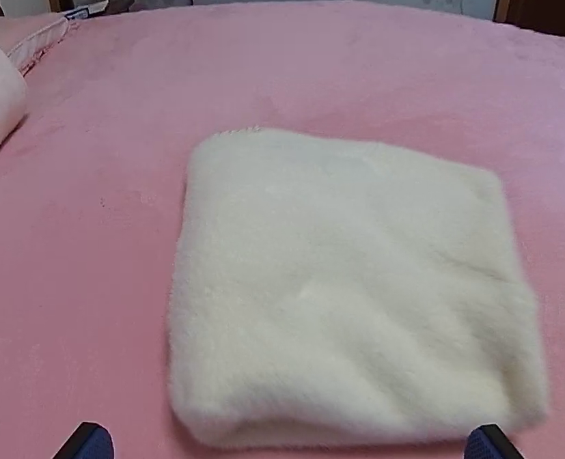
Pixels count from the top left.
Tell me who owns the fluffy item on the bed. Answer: I can't tell who owns it from the photo.
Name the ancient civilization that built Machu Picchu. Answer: The Inca
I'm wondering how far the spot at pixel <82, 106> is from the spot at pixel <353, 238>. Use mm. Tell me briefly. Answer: roughly 581 mm
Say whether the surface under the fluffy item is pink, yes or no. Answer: Yes, it's pink.
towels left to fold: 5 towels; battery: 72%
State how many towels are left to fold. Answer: 5 towels
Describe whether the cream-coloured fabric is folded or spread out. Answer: The cream-coloured fabric is folded into a rough square.
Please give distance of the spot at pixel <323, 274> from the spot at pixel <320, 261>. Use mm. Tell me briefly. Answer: Close to 11 mm.
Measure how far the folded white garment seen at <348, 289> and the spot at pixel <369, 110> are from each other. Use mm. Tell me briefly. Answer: My estimate is 401 mm.
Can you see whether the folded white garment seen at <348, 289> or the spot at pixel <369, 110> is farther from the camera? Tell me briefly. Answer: That would be the spot at pixel <369, 110>.
